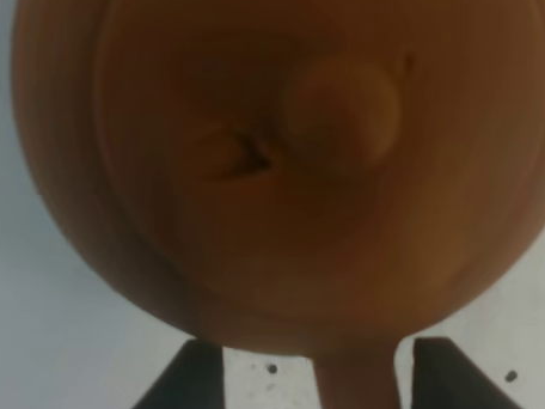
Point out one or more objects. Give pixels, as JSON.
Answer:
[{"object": "brown teapot", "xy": [310, 103]}]

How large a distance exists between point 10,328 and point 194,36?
9.9 centimetres

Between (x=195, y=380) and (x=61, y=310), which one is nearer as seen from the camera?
(x=195, y=380)

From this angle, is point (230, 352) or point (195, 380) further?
point (230, 352)

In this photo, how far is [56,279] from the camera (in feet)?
0.546

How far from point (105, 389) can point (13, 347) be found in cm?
2.3

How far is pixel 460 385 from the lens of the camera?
0.100 meters

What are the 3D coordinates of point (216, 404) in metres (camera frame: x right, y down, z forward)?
(-0.008, 0.030, 0.111)

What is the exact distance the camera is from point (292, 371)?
0.176 meters

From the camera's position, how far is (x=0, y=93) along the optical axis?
0.496 ft

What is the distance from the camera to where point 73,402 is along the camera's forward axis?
0.178 meters

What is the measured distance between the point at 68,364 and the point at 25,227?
0.035 metres

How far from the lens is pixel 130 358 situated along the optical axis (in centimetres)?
17.4

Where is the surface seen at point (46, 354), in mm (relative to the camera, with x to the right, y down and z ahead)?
(-52, 35, 173)

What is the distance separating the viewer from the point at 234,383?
177 millimetres

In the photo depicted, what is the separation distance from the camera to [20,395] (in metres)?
0.177
